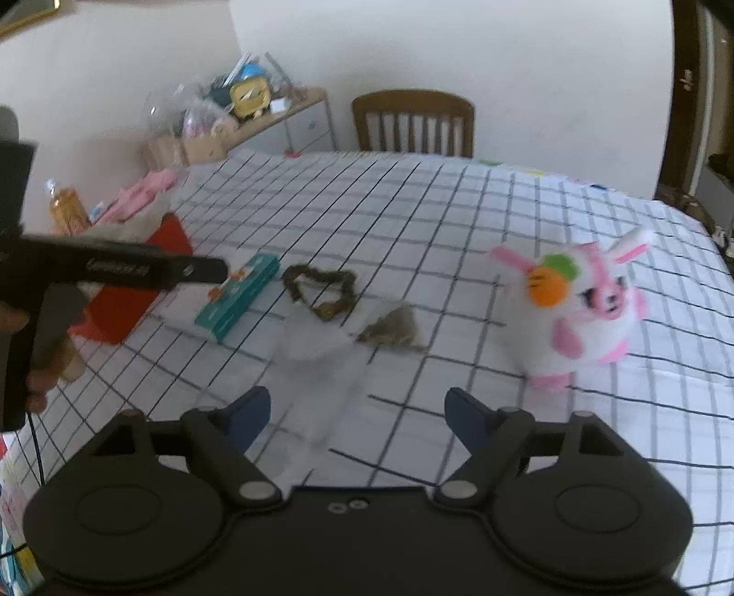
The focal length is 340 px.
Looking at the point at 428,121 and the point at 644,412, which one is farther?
the point at 428,121

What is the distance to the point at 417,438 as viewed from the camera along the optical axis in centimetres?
20.7

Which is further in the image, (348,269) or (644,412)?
(348,269)

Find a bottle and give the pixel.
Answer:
[69, 211]

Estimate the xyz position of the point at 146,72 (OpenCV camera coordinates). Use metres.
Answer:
(-0.668, -0.751, 0.708)

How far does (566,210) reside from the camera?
37.4 cm

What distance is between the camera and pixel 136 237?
0.355 m

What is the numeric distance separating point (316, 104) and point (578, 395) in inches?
48.19

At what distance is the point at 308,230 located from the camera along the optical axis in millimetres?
413

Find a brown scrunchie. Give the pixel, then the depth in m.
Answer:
(321, 289), 0.327 m

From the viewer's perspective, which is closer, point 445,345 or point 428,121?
point 445,345

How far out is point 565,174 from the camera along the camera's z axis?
0.993 meters

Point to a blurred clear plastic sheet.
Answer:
[321,353]

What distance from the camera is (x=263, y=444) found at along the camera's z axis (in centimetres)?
21.7

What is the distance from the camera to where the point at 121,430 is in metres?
0.071

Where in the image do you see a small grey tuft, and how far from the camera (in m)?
[394, 328], 0.271 m

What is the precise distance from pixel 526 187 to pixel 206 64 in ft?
3.908

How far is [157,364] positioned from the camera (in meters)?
0.283

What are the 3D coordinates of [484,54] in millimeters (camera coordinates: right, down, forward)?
(402, -835, 814)

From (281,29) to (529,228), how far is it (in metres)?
1.240

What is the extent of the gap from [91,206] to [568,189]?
110.3 cm
